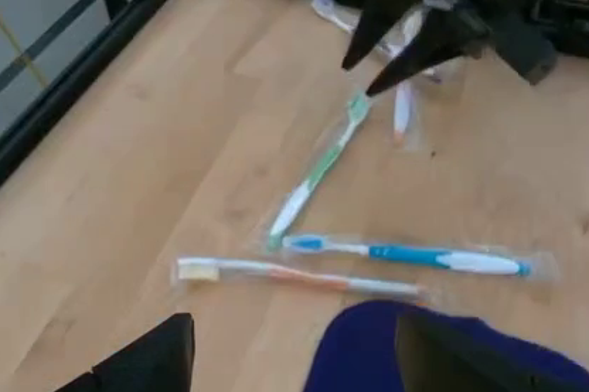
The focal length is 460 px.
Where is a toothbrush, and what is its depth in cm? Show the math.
Position in the image: (470, 262)
Endpoints: (282, 242), (530, 268)
Size in pixels = √((530 - 282)² + (268 - 242)²) = 249 px
True size ≈ 18.3 cm
Distance from the camera = focal length × true size / size in pixels = 460 × 18.3 / 249 = 33.8 cm
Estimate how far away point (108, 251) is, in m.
0.352
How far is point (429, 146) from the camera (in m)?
0.403
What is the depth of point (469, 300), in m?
0.326
